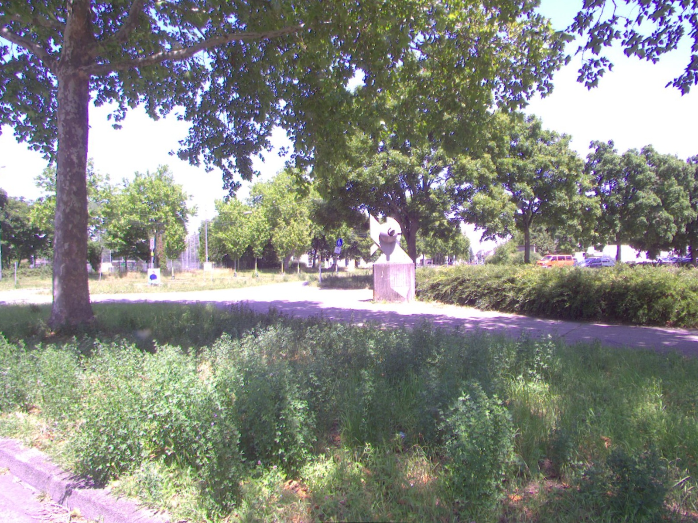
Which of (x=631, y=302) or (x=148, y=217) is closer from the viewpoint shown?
(x=631, y=302)

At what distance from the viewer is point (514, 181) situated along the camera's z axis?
3116cm

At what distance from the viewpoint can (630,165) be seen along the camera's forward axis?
29271 mm

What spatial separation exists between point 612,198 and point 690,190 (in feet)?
20.1

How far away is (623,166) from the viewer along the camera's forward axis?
1169 inches

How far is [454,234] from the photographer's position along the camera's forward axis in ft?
99.3

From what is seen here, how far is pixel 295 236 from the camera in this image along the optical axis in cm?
4448

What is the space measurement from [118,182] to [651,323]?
59.3 meters

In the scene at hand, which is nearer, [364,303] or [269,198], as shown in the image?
[364,303]

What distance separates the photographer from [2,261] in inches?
1795

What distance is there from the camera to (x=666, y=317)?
9.34 meters

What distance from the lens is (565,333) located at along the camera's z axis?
8579mm

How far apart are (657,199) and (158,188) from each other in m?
50.7

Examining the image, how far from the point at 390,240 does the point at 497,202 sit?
847 centimetres

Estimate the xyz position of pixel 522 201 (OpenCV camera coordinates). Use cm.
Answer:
(1044, -347, 2553)

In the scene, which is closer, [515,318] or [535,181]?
[515,318]

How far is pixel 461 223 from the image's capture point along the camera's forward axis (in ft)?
86.7

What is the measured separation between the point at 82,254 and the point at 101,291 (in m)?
17.1

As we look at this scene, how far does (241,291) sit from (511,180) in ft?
63.1

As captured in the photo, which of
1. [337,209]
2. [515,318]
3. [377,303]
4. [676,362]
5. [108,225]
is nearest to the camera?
[676,362]

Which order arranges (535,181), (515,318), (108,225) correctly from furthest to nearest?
(108,225), (535,181), (515,318)

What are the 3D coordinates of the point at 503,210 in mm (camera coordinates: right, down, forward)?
(8347, -2655, 22922)

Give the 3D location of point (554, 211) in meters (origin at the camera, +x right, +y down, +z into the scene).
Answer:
(12.50, -2.92, 25.85)
